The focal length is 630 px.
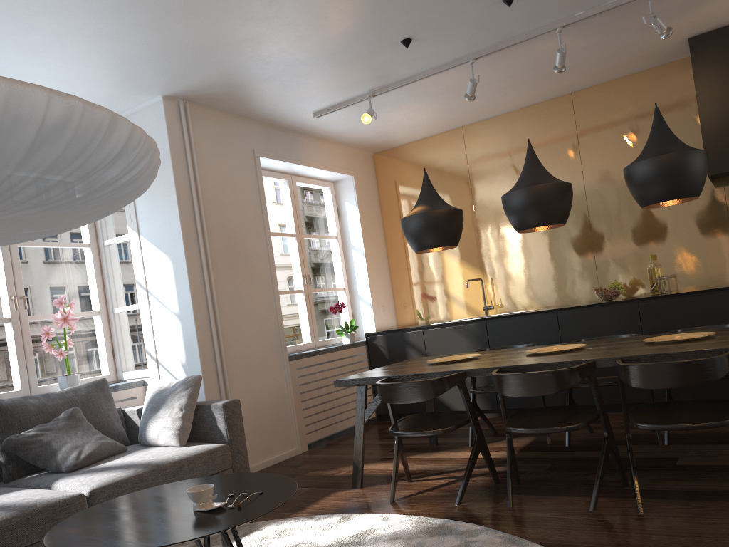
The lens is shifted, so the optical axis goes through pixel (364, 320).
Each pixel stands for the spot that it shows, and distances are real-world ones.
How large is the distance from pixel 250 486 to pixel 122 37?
2.68m

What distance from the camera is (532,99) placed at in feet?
18.8

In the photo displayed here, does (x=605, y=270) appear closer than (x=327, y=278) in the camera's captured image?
Yes

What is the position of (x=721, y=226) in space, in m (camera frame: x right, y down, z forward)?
(2.92, -0.77, 5.14)

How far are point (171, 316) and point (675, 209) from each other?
13.8ft

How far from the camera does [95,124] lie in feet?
5.03

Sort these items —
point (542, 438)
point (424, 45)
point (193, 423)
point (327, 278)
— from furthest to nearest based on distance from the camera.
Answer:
point (327, 278) > point (542, 438) > point (424, 45) > point (193, 423)

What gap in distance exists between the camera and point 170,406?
386 centimetres

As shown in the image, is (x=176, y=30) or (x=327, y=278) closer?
(x=176, y=30)

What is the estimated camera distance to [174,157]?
447 cm

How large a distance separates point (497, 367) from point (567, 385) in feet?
1.60

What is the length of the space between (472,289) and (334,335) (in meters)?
46.7

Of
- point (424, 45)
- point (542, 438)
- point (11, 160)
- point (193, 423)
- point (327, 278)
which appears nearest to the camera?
point (11, 160)

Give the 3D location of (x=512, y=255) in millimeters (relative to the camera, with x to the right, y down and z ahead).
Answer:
(1437, -634, 6094)

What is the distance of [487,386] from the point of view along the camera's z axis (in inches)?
187

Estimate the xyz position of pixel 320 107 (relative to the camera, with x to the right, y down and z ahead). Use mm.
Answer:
(-363, -1739, 5143)

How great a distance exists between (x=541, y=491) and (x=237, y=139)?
3509 mm

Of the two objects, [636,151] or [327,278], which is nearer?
[636,151]

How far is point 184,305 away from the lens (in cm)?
449

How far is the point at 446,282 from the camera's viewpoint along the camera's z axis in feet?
21.3

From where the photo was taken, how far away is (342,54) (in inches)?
165

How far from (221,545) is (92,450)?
98 cm

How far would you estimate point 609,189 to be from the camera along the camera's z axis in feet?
18.3
